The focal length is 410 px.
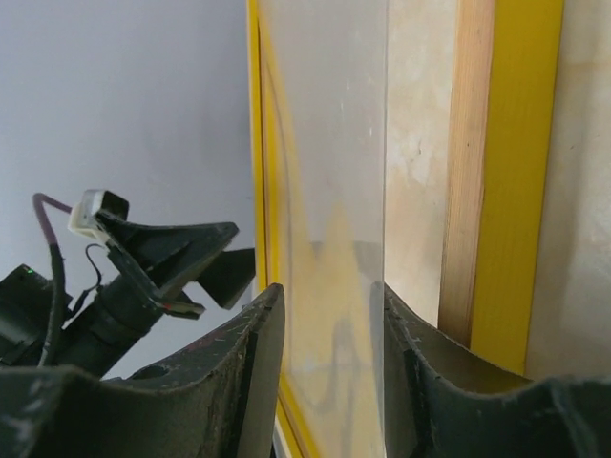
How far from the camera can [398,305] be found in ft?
0.37

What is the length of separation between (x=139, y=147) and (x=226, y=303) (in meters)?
0.23

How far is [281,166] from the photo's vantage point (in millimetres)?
373

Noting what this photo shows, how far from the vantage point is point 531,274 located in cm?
10.2

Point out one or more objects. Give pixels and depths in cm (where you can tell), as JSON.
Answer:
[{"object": "rail", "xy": [507, 172], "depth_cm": 9.6}, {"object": "clear pane", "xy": [326, 143]}]

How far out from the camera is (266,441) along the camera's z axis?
10.6 centimetres

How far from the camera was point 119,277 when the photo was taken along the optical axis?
38.1 centimetres

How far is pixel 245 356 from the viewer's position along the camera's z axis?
8.5cm

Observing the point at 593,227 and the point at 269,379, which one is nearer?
the point at 593,227

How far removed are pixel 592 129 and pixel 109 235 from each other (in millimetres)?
350

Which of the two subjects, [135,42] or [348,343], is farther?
[135,42]

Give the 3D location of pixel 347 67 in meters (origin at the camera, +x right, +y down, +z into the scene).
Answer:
(0.022, -0.085, 0.217)

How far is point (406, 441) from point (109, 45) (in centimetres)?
49.4

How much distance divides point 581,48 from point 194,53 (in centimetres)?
45.7

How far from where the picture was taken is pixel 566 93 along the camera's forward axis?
0.09 metres

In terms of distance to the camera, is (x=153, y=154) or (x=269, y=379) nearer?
(x=269, y=379)

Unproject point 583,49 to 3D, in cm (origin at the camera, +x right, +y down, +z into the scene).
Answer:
(6.1, -4.0, 8.5)

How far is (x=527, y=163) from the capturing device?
96 mm
